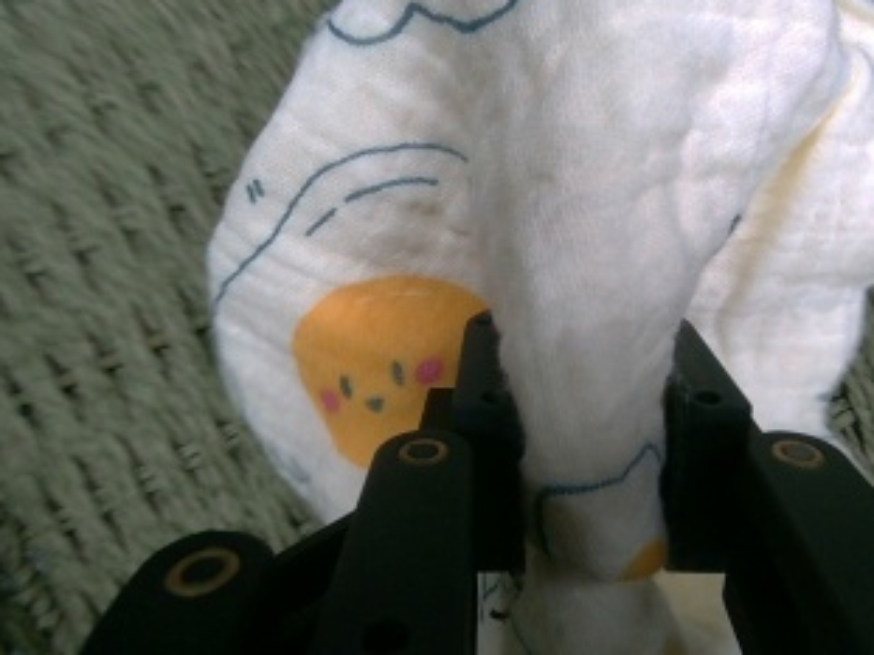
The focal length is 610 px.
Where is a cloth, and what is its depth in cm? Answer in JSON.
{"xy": [608, 158], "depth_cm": 7.6}
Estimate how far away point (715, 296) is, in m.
0.103
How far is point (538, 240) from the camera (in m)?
0.077
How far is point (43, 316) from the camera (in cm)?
12.9
